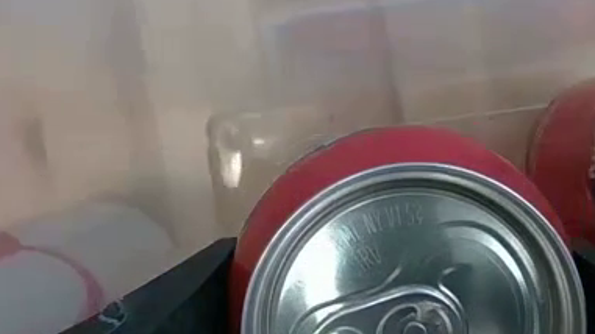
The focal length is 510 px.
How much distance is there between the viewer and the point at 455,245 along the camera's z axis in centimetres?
8.2

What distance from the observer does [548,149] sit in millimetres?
179

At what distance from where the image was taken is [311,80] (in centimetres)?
21.3

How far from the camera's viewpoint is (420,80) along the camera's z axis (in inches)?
8.24

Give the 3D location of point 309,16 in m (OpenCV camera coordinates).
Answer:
(0.006, -0.062, 0.212)

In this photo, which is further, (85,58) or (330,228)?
(85,58)

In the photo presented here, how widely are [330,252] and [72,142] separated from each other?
0.170 metres

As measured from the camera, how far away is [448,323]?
3.25 inches

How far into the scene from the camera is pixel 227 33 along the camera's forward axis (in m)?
0.214

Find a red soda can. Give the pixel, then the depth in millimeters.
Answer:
(406,309), 83 millimeters

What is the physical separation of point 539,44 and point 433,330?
16.6 cm

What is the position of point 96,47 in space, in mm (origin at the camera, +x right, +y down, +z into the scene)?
(-81, -49, 219)

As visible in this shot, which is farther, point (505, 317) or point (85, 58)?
point (85, 58)

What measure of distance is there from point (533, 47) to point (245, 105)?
124 millimetres

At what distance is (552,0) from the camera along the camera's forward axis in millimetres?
203

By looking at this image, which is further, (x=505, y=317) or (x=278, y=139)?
(x=278, y=139)

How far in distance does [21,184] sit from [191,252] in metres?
0.075

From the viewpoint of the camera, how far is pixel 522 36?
0.672 ft
